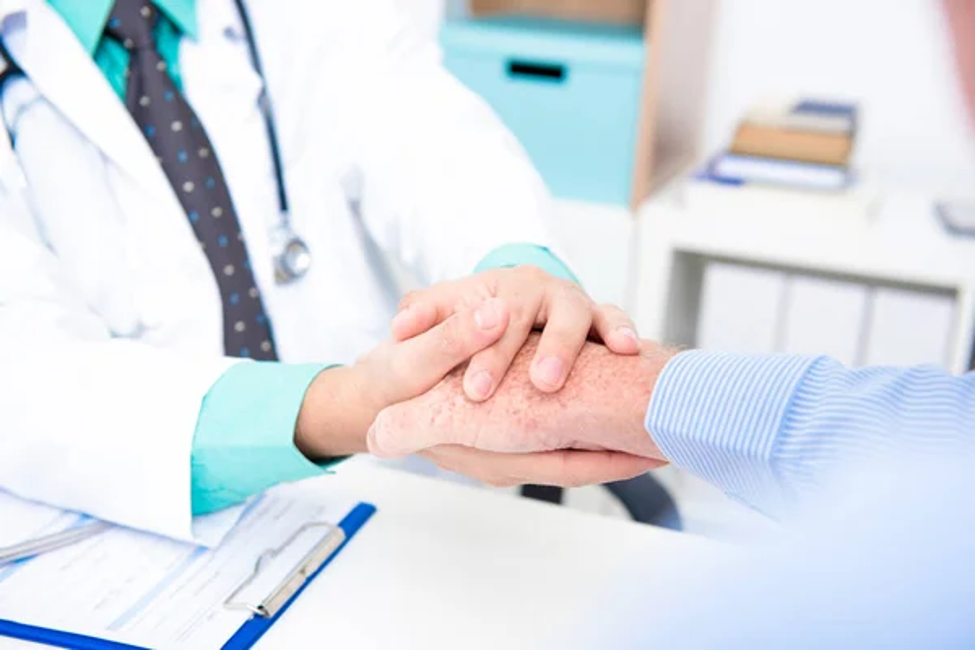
Based on this photo, what's the distance between the shirt cuff at x=728, y=421 and the teal box at x=559, y=95?
a) 0.33 m
b) 0.19 m
c) 1.09 m
d) 0.60 m
c)

Actual length of the teal box, please.
a) 0.15 m
b) 0.48 m
c) 0.33 m
d) 0.22 m
c)

width check, the shirt cuff at x=728, y=421 vs 0.066 m: is it wider
a) No
b) Yes
b)

